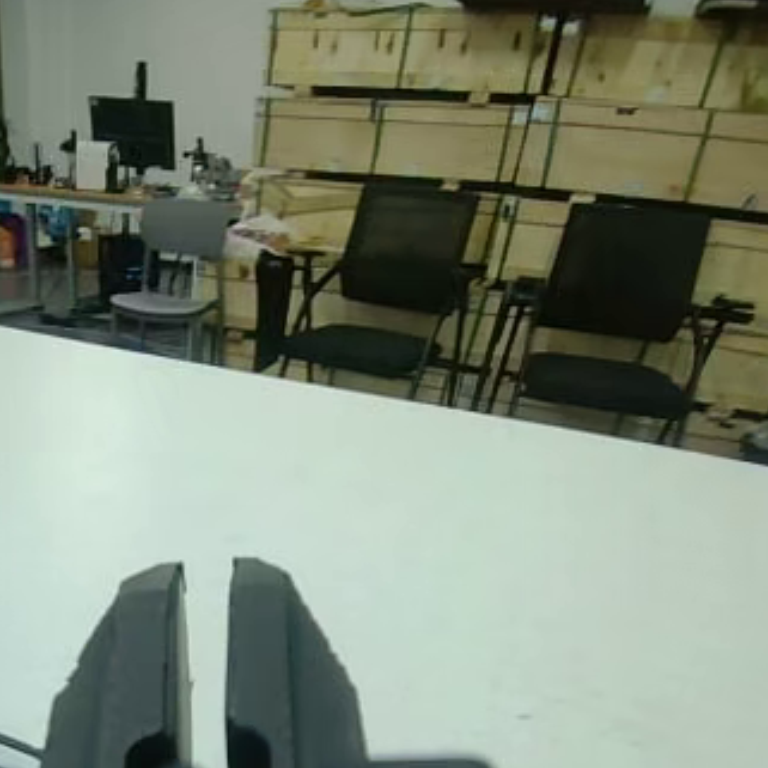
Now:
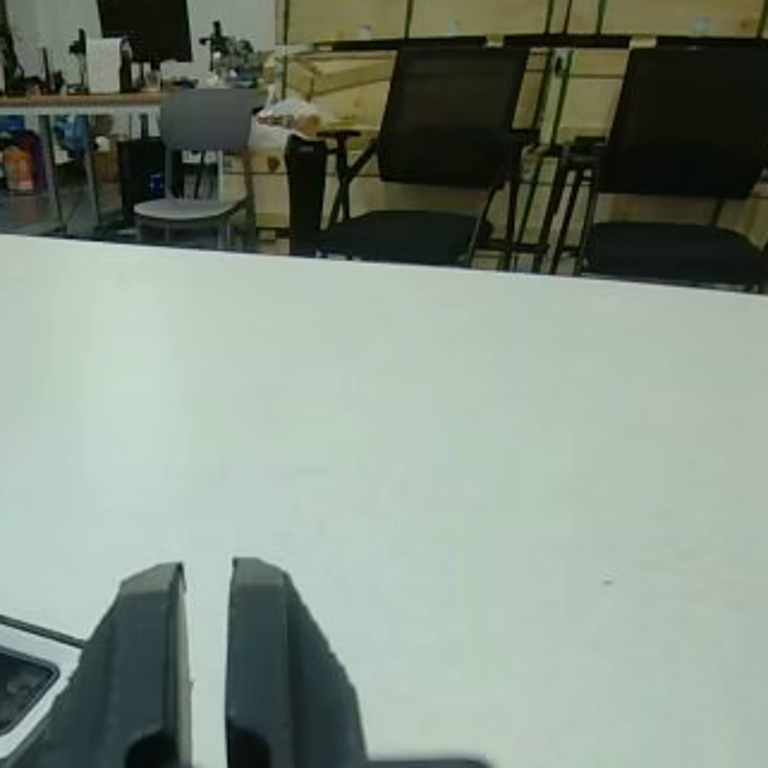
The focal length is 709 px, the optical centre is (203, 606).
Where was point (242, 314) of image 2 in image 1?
[208, 426]
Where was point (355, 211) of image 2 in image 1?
[317, 323]
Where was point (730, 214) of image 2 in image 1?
[655, 354]
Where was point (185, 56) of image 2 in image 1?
[168, 165]
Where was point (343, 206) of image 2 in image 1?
[306, 317]
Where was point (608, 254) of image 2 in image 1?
[544, 382]
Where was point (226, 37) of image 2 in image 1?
[207, 153]
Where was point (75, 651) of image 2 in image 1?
[33, 763]
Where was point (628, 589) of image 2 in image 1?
[541, 724]
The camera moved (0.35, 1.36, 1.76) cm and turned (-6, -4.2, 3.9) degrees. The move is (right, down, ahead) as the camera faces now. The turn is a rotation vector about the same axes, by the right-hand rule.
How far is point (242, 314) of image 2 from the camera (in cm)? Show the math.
Match in image 1: (208, 426)
Lens distortion: small
Without the rotation = (208, 426) rotated by (6, 4.2, -3.9) degrees = (246, 342)
Parallax in y = 342 − 314 = 28 px
Pixels from centre = 342 − 606 = -264 px
Depth = (focal length × move down − pixels from centre × move ahead) ÷ parallax = (709 × 1.36 − (-264) × 1.76) ÷ 28 = (964.24 − (-464.64)) ÷ 28 = 1428.88 ÷ 28 = 51.0 cm
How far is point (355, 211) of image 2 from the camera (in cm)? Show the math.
Match in image 1: (317, 323)
Lens distortion: small
Without the rotation = (317, 323) rotated by (6, 4.2, -3.9) degrees = (355, 218)
Parallax in y = 218 − 211 = 7 px, too small to triangulate
Depth ≈ 288.3 cm
